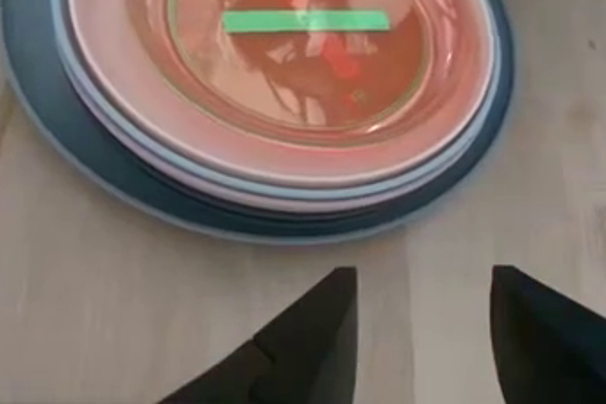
- If the gripper moves 24 cm in the direction it points, is it still short of the large grey plate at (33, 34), or not? Yes or no?
- No.
- camera image wise should i go up or down to be aiming at the large grey plate
- That's a move up.
- Estimate how much forward motion is left before the fingertips come level with the green strip.
- Around 17.7 cm to go.
- Where is the green strip left-right relative to the gripper fingers, and how far?
- Something like 4.0 cm left.
- Tell me whether the large grey plate sits left of the fingers. Yes or no?
- Yes.
